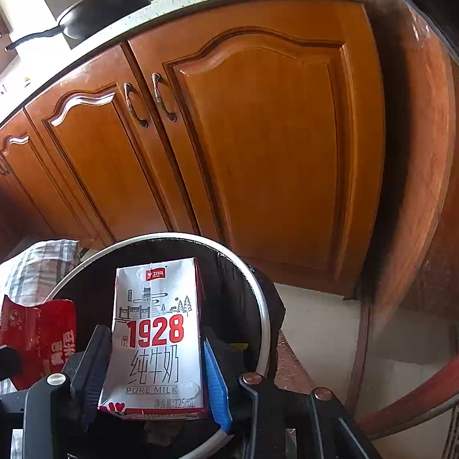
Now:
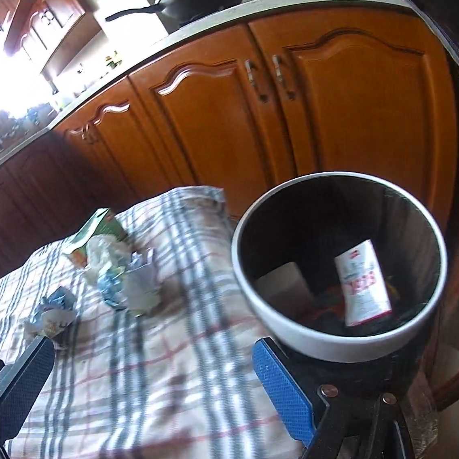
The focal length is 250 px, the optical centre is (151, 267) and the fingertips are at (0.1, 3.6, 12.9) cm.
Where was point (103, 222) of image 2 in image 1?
out of view
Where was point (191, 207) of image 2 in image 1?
[30, 275]
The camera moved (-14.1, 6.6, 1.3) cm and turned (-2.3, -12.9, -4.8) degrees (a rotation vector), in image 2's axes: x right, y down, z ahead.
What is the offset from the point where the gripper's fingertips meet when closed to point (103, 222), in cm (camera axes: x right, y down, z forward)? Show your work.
Match in image 1: out of view, so can't triangulate
Depth ~ 32.6 cm
Right of the camera ~ -6.5 cm
Down from the camera ~ -6.0 cm
Offset = (right, down, depth) - fingertips = (-6.5, -6.0, 32.6) - (0.1, 3.6, 12.9) = (-6.6, -9.6, 19.7) cm
If I closed now, would that point be between the fingertips? no
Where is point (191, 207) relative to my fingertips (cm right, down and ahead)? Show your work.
Match in image 1: (30, 275)
Lens distortion: too large to triangulate
Depth ~ 32.0 cm
Right of the camera ~ 5.2 cm
Down from the camera ~ -7.9 cm
Offset = (right, down, depth) - fingertips = (5.2, -7.9, 32.0) - (0.1, 3.6, 12.9) = (5.1, -11.5, 19.1) cm
If I closed now, would that point be between the fingertips? no
